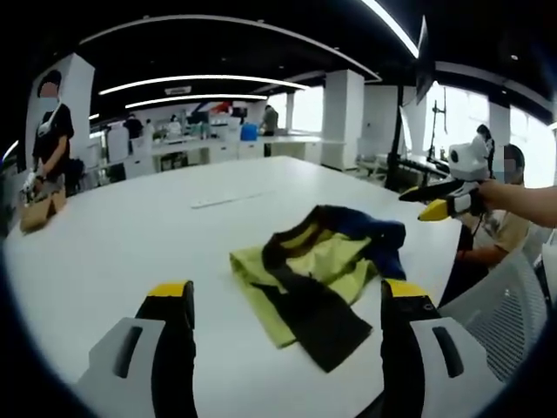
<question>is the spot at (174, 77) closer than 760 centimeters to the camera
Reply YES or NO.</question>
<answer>YES</answer>
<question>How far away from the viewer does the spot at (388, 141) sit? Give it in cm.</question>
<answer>Around 394.8 centimeters</answer>
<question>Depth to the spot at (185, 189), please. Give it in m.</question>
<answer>Around 0.636 meters</answer>
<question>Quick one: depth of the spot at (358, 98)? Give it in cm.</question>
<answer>Around 364.2 centimeters</answer>
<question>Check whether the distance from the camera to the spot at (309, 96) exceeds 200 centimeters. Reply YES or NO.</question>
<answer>YES</answer>
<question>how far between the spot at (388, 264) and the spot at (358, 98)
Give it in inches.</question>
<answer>Around 179.3 inches</answer>
